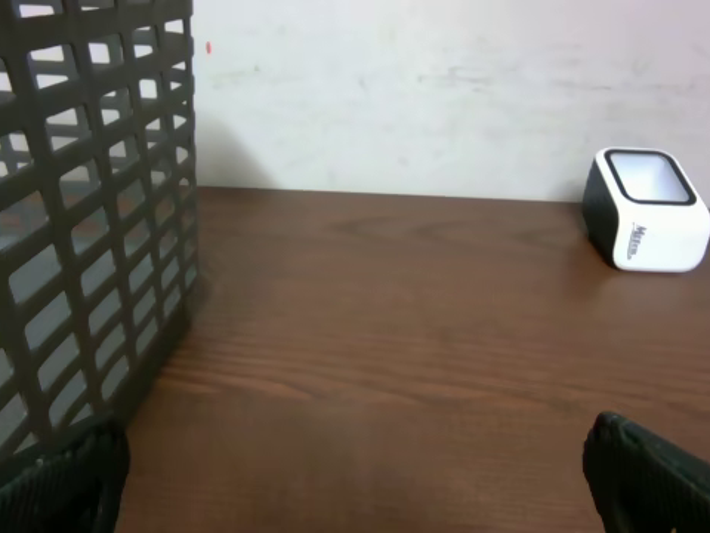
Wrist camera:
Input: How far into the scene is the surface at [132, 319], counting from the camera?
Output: 26.7 cm
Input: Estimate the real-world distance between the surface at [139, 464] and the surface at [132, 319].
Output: 8.4 cm
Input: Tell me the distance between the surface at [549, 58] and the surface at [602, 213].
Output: 17.8 cm
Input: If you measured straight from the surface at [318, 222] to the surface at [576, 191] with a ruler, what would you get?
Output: 32.4 cm
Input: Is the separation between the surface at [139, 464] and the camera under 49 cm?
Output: yes
